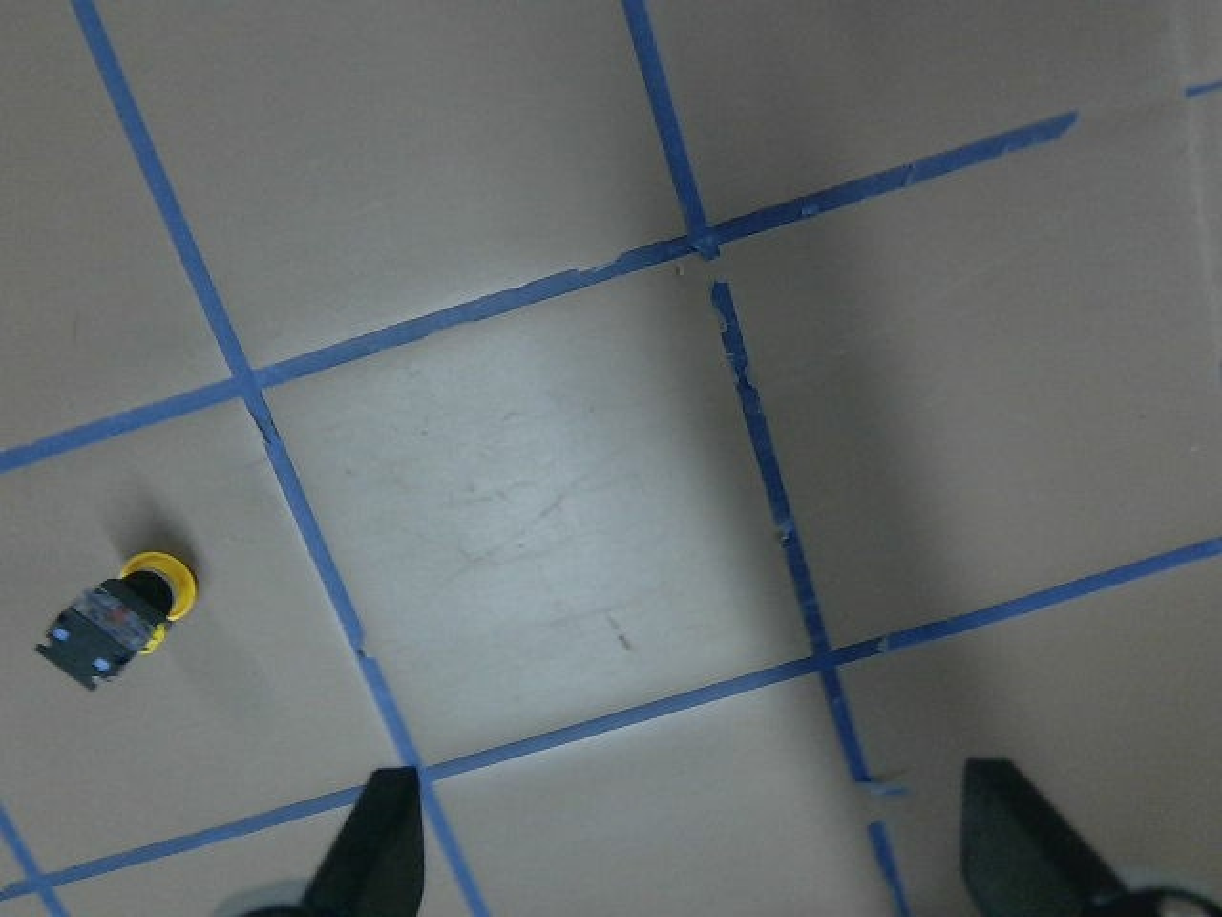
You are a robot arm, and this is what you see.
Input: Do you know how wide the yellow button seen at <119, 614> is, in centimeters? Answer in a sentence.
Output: From the image, the width of the yellow button seen at <119, 614> is estimated at 4.0 centimeters.
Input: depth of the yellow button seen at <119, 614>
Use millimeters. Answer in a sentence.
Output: Relative to the camera, the yellow button seen at <119, 614> sits at a depth of 415 millimeters.
